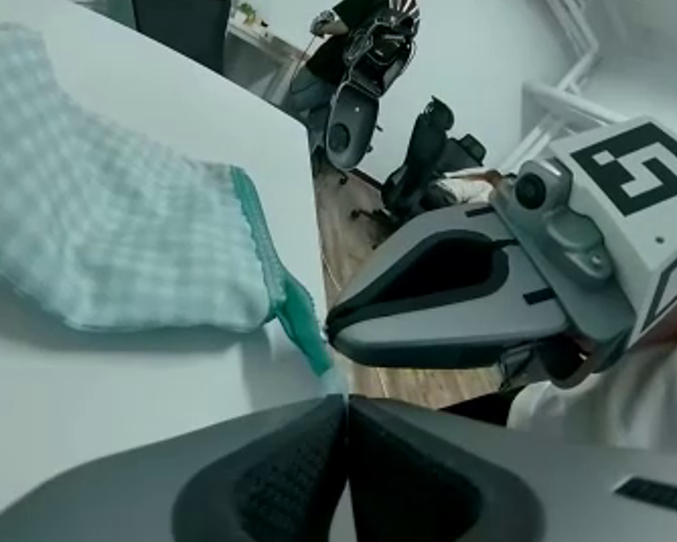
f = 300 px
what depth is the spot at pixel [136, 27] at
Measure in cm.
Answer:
56.3cm
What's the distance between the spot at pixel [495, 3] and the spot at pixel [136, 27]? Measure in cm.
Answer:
315.0cm
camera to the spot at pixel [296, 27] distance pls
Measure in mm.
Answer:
2110mm
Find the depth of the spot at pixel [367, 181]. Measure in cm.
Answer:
315.7cm
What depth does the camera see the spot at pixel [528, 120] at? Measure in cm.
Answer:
290.3cm
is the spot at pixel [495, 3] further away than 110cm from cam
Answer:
yes
